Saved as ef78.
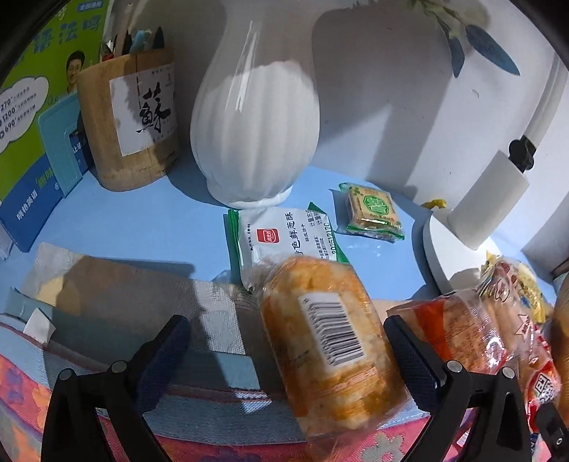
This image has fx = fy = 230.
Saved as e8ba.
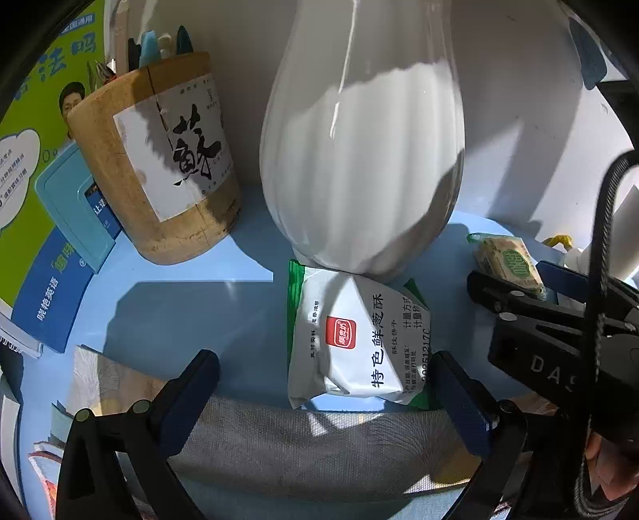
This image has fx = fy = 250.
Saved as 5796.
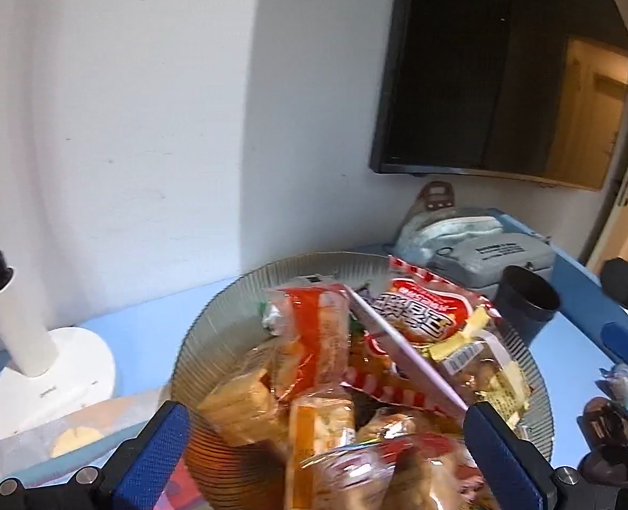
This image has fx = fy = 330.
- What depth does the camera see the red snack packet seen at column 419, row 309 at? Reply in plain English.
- 0.217 metres from the camera.
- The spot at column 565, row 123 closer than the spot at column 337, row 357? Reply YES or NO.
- NO
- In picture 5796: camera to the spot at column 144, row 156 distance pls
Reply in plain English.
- About 0.275 metres.
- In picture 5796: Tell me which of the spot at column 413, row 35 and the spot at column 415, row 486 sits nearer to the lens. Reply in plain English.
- The nearer one is the spot at column 415, row 486.
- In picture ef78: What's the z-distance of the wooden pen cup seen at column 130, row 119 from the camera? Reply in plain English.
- It's roughly 0.129 metres from the lens.
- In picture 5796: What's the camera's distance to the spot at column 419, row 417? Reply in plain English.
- It's 0.182 metres away.
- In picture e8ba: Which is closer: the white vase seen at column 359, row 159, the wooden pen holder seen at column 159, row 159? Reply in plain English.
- The white vase, it seems.
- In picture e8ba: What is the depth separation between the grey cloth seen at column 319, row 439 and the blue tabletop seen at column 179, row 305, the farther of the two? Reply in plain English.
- The blue tabletop seen at column 179, row 305 sits 0.044 metres further back.
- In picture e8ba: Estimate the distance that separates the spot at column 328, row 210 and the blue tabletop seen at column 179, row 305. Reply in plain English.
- It comes to 0.107 metres.
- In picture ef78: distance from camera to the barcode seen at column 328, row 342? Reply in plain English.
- Its depth is about 0.072 metres.
